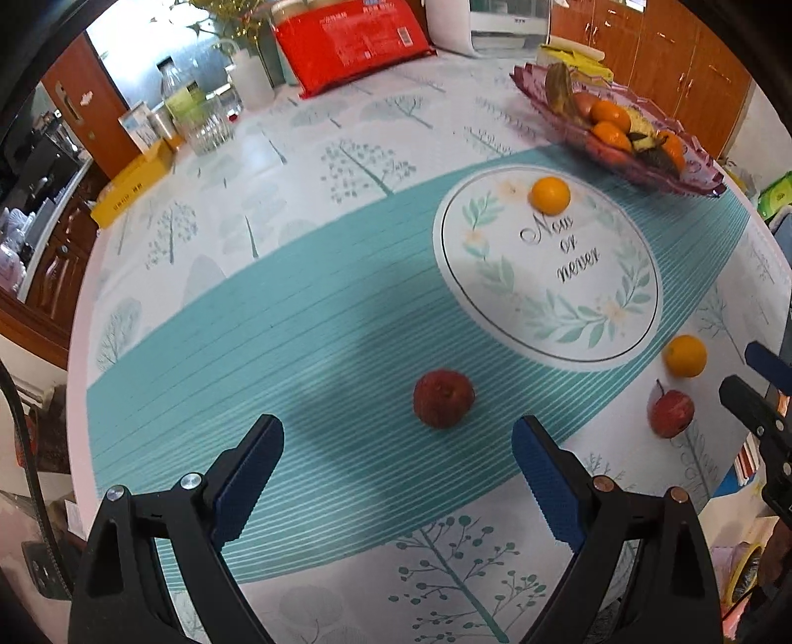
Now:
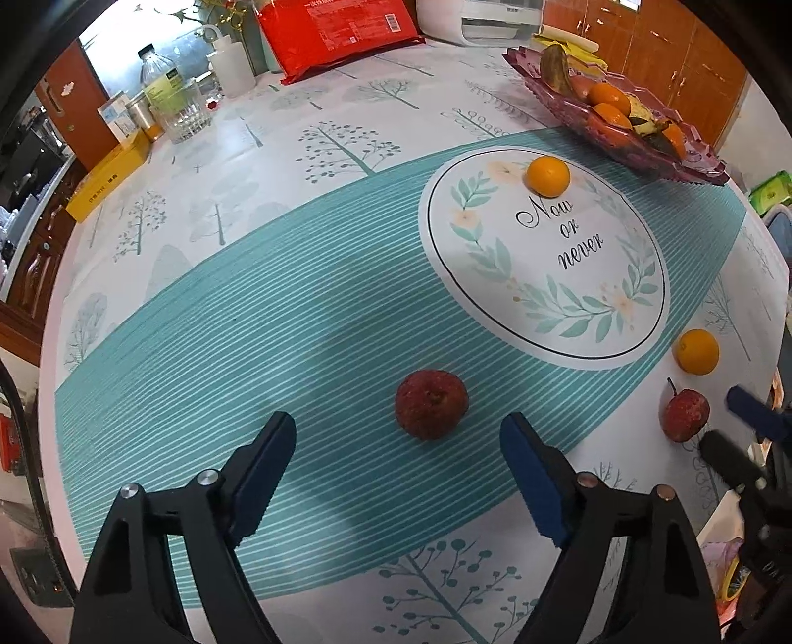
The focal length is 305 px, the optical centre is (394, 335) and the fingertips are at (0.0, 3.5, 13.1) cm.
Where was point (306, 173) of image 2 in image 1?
[331, 191]
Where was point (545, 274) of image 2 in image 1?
[544, 287]
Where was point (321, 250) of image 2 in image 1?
[345, 265]
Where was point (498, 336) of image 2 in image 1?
[501, 341]
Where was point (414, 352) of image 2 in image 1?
[428, 356]
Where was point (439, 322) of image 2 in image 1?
[450, 329]
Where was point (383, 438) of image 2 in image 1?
[402, 428]
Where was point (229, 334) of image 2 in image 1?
[264, 339]
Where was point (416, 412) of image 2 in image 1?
[430, 405]
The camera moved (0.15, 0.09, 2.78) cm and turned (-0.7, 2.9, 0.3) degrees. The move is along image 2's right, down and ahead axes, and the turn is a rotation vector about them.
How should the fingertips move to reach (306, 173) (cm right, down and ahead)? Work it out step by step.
Same point in image 1: (331, 191)
Lens distortion: too large to triangulate
Estimated depth ~ 22.5 cm
Right of the camera ~ -7.4 cm
Down from the camera ~ -13.8 cm
Offset = (right, down, depth) - fingertips = (-7.4, -13.8, 22.5) - (0.0, 3.5, 13.1) = (-7.4, -17.3, 9.4) cm
Between the fingers? no
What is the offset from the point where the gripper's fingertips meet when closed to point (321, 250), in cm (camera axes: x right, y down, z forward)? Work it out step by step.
Same point in image 1: (345, 265)
Lens distortion: too large to triangulate
Estimated depth ~ 18.9 cm
Right of the camera ~ -4.7 cm
Down from the camera ~ -5.5 cm
Offset = (right, down, depth) - fingertips = (-4.7, -5.5, 18.9) - (0.0, 3.5, 13.1) = (-4.7, -9.0, 5.8) cm
Between the fingers? no
